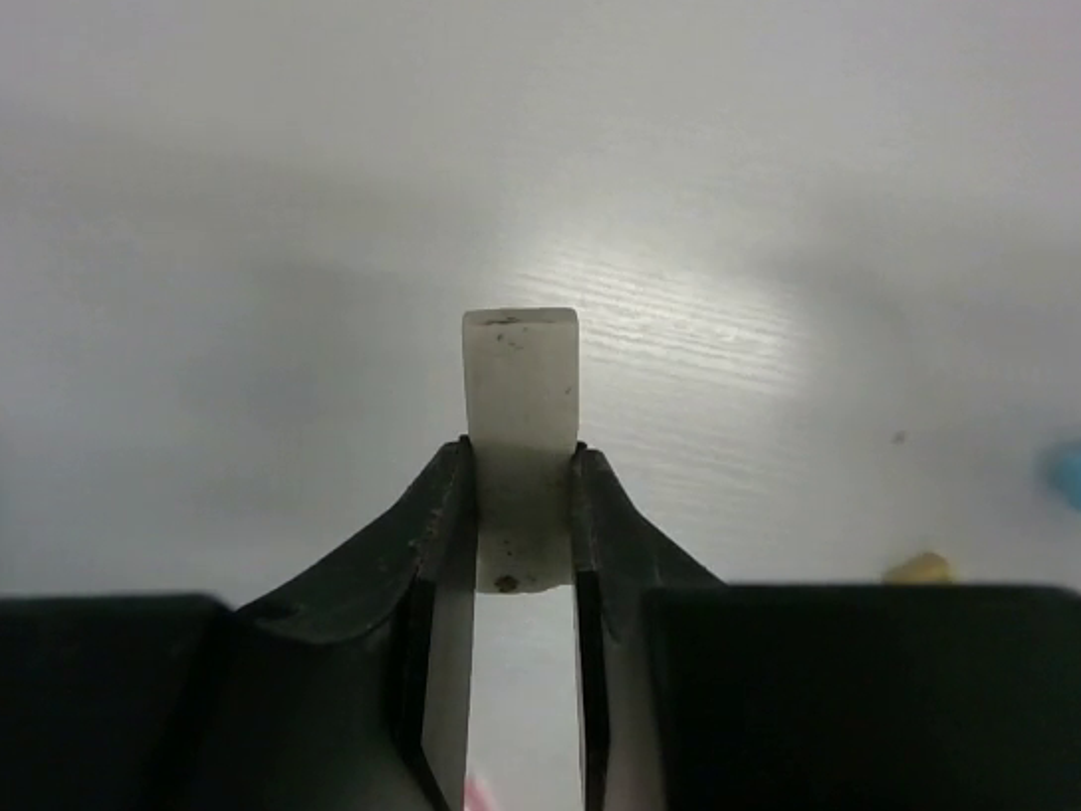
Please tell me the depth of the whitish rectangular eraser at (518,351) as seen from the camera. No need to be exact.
6 in.
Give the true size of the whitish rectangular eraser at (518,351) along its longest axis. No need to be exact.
2 in.
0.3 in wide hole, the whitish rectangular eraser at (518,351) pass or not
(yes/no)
No.
